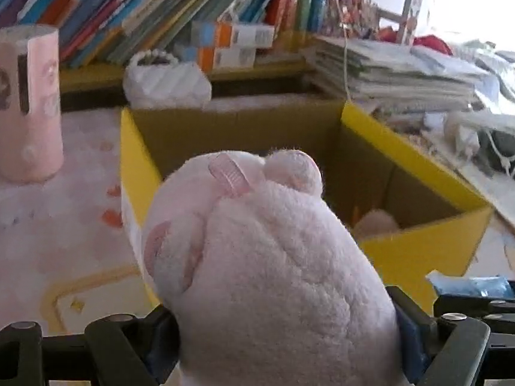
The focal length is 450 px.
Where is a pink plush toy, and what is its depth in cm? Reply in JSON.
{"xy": [282, 312], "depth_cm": 10.6}
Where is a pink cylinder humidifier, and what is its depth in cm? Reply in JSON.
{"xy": [23, 55], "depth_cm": 36.3}
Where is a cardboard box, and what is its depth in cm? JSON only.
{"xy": [372, 168], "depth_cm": 44.0}
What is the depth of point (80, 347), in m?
0.08
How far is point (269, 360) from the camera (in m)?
0.10
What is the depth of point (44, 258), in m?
0.34
